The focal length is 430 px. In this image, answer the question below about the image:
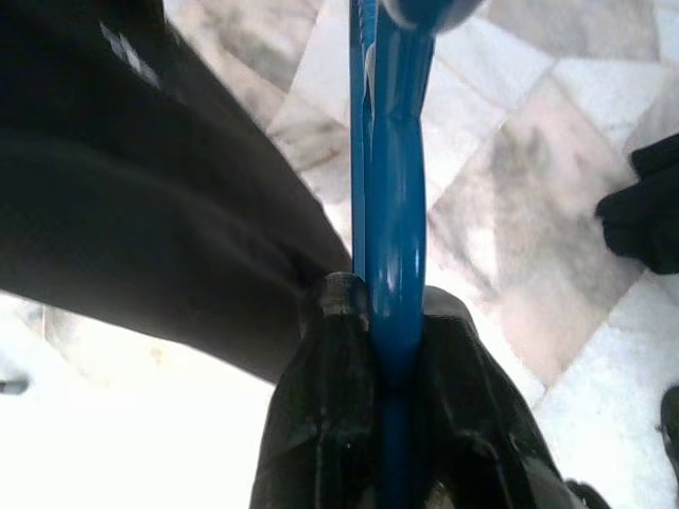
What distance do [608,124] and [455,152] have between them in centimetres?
25.4

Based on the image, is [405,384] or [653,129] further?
[653,129]

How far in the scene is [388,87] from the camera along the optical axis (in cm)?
6.4

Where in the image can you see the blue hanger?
[388,200]

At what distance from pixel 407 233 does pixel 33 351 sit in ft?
3.095

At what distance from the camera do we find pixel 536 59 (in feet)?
2.517

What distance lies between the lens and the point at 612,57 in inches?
29.57

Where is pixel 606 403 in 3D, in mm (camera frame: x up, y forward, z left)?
(-217, 626, -382)

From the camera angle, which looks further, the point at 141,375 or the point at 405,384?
the point at 141,375

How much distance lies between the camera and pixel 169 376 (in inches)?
28.89

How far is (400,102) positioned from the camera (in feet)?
0.213

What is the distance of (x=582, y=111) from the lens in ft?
2.396

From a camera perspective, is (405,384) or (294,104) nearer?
(405,384)

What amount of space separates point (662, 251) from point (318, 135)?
570mm

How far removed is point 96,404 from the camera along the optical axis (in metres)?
0.746

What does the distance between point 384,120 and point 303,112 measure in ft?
2.595

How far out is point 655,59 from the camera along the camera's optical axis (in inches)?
29.18

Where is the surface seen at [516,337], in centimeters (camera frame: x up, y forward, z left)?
(-12.8, 66.2, -26.4)
